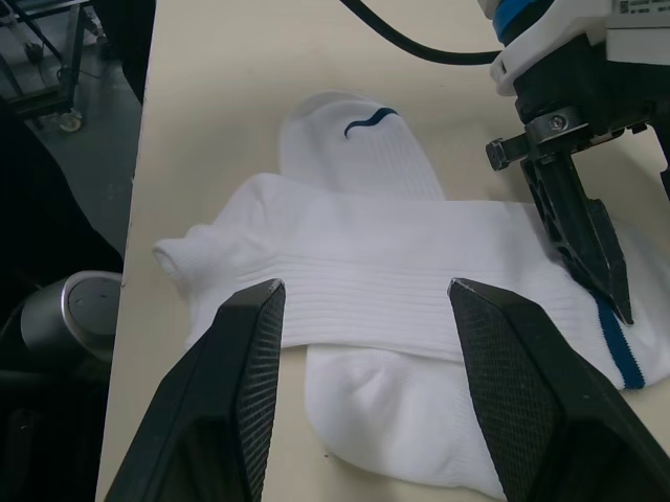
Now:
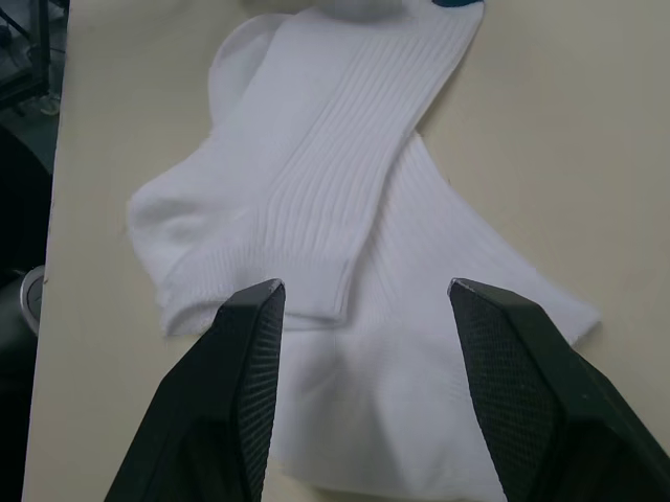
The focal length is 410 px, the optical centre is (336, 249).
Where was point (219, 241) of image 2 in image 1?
[278, 268]
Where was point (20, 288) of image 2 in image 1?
[61, 291]
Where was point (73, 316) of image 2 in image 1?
[148, 316]
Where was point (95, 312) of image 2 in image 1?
[168, 315]
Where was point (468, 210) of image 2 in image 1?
[480, 266]
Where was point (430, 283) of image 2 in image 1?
[449, 319]
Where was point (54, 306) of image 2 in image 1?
[131, 307]
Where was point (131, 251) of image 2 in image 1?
[200, 268]
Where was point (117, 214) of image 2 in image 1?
[189, 237]
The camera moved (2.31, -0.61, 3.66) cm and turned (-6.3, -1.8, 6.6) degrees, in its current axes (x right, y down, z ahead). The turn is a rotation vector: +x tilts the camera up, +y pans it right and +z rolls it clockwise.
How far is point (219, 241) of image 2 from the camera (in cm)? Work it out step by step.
In image 1: (278, 268)
Lens distortion: small
Corrected for the turn = (278, 268) rotated by (6.3, 1.8, -6.6) degrees = (291, 229)
Shift in x = 291 − 219 = 72 px
Pixels from centre = 291 − 336 = -45 px
Depth = (focal length × move right − pixels from centre × move ahead) / shift = (410 × 2.31 − (-45) × 3.66) / 72 = (947.1 − (-164.7)) / 72 = 1111.8 / 72 = 15.4 cm
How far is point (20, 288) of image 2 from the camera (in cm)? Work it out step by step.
In image 1: (61, 291)
Lens distortion: too large to triangulate
Depth by eye ≈ 28.5 cm
